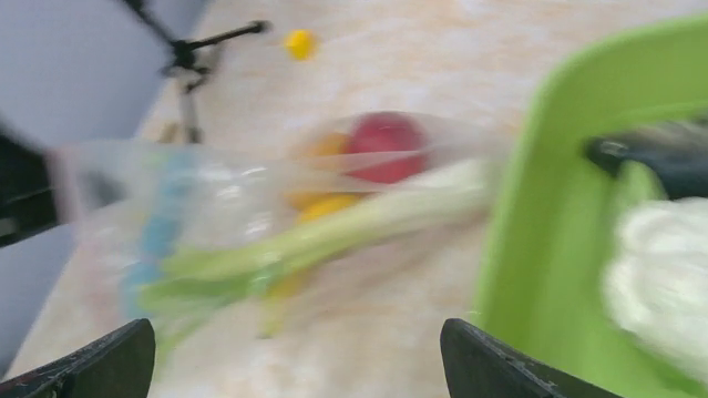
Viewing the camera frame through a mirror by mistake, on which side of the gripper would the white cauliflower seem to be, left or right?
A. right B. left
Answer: B
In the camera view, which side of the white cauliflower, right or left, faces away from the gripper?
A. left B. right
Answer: B
